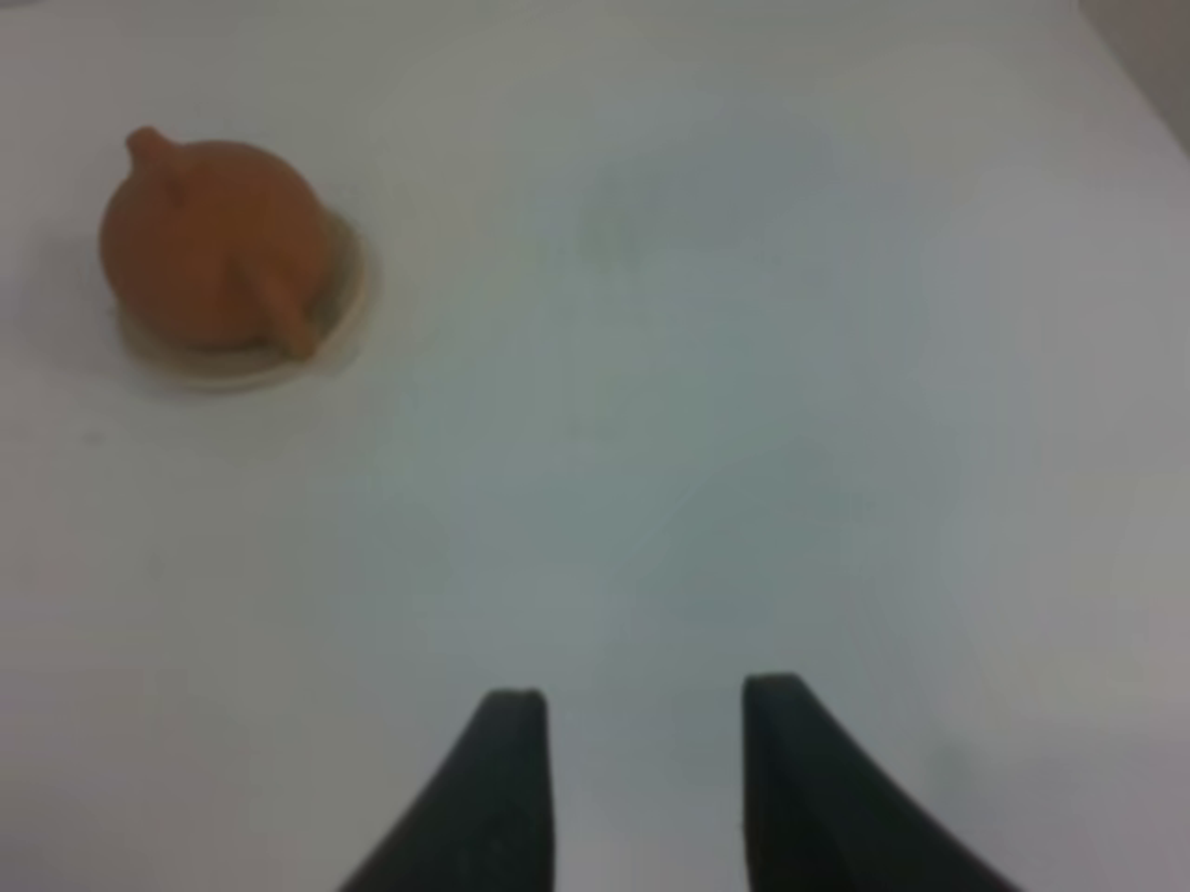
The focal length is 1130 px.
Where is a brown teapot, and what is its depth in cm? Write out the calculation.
Position in the image: (216, 246)
Edges: (104, 227), (331, 264)
Size in the image = sqrt((331 - 104)^2 + (264 - 227)^2) = 230 px
Real size: about 9.3 cm
Distance = focal length * real size / size in the image = 1130 * 9.3 / 230 = 45.7 cm
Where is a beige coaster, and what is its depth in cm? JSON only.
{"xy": [229, 370], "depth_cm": 47.5}
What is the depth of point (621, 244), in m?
0.52
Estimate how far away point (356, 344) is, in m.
0.48
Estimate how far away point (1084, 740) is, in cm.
37.6
